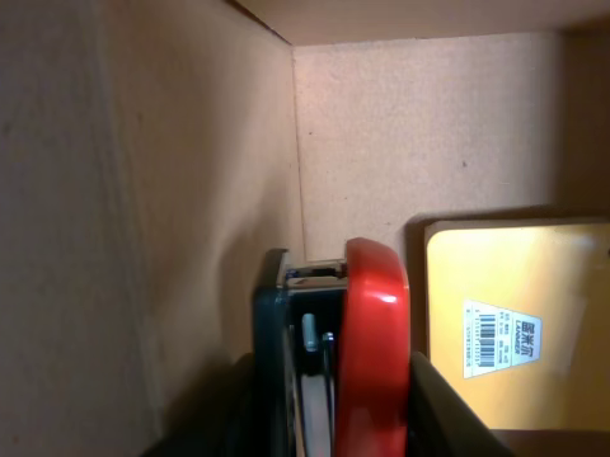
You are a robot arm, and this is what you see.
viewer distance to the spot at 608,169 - 132 millimeters
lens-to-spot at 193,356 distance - 74 millimeters
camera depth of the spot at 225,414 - 67 millimeters
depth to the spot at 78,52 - 58 millimeters
